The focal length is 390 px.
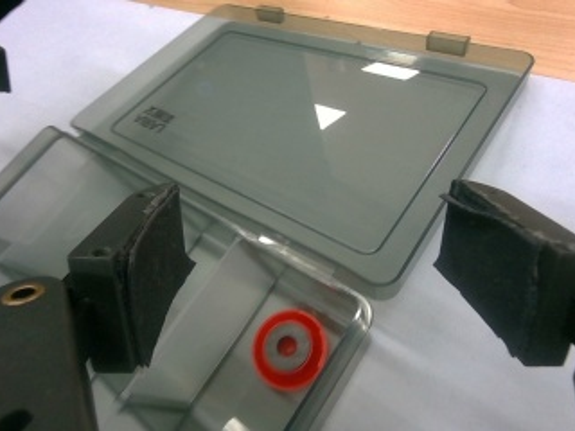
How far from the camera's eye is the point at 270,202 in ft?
0.623

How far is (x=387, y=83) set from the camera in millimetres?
206

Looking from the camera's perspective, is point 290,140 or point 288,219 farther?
point 290,140

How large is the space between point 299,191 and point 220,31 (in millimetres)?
159

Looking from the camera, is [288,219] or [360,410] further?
[288,219]

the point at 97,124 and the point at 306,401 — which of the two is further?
the point at 97,124

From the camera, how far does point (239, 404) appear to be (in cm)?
14.9

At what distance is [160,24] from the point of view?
12.18 inches

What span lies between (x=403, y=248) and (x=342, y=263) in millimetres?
25

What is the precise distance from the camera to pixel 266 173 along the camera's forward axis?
200 millimetres

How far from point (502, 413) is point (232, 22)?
277mm

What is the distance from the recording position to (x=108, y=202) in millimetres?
199

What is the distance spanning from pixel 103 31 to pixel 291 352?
1.058 feet

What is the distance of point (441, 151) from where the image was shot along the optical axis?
17.6 centimetres

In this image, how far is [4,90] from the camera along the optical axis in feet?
0.690

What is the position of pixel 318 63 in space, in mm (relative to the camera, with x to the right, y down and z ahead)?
(18, -89, 230)

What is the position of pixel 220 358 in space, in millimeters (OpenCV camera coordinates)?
(-27, 58, 157)

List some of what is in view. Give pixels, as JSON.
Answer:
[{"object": "red ring", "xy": [291, 349]}]
